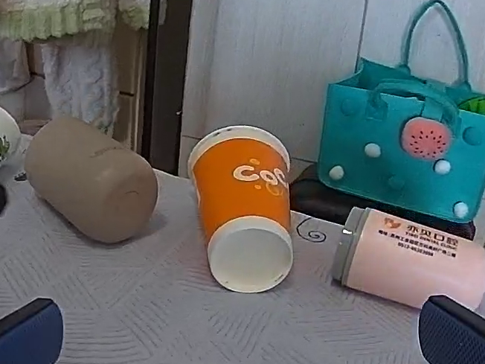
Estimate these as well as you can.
A string stretched from the orange cup at pixel (238,167) to the teal bag at pixel (403,140) would measure 20.8 inches.
From the viewpoint of this photo, the teal bag is 35.0 inches away.
The true width of the orange cup is 2.7 inches.
